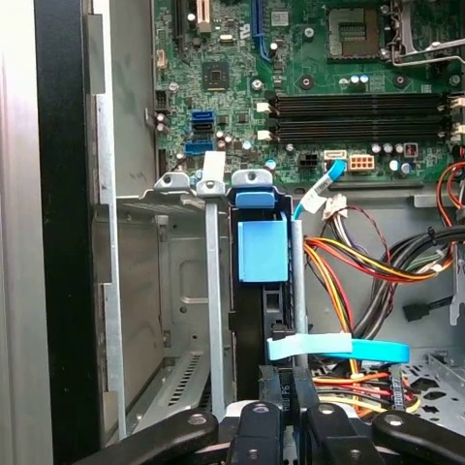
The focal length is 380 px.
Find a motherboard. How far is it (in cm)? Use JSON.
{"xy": [287, 86], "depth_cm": 30.3}
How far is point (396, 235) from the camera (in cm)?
31.9
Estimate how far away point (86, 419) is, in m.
0.149
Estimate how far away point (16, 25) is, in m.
0.320
